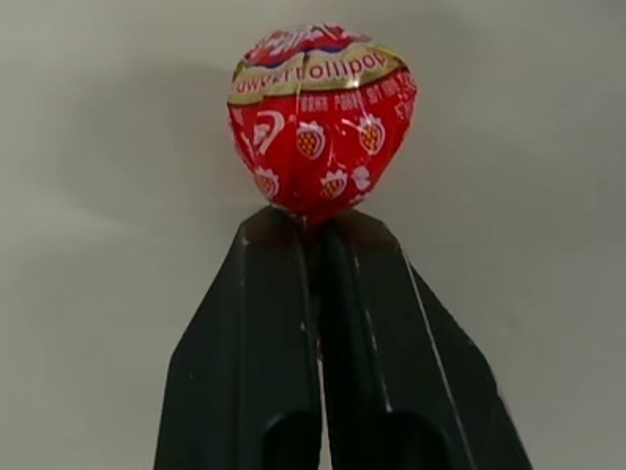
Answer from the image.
the red lollipop @ column 317, row 120 depth estimate (cm)	8
camera depth of point column 22, row 199 (cm)	10
3D distance between the red lollipop @ column 317, row 120 and point column 141, row 82 (cm)	4
distance from camera to point column 352, row 98 (cm)	8
camera range to point column 3, row 254 (cm)	10
point column 246, row 243 distance to camera (cm)	8
line length point column 68, row 270 to point column 352, row 98 (cm)	6
lens-to-point column 141, row 82 distance (cm)	11
